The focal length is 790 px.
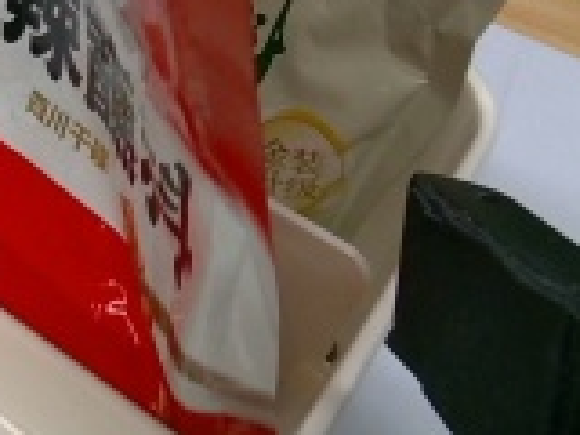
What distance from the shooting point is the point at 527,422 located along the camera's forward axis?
82 mm

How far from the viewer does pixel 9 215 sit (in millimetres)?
173

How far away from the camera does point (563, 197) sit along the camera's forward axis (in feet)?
0.940

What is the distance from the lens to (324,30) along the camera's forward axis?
168mm

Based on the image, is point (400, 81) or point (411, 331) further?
point (400, 81)

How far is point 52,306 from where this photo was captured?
168 millimetres

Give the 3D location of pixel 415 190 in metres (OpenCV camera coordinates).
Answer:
(0.015, -0.003, 0.102)

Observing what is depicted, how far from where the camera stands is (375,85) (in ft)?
0.557

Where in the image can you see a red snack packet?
(77, 16)

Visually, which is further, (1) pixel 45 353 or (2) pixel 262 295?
(1) pixel 45 353

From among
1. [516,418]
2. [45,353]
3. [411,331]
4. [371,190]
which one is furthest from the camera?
[371,190]

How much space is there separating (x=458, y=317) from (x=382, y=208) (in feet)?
0.297

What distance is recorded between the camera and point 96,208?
15.6 centimetres

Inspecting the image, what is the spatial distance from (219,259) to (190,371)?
29mm

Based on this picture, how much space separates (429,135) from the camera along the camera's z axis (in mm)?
171

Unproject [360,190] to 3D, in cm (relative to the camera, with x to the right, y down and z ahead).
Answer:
(1.5, -0.6, 18.5)

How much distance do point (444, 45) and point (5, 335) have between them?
10.8 centimetres
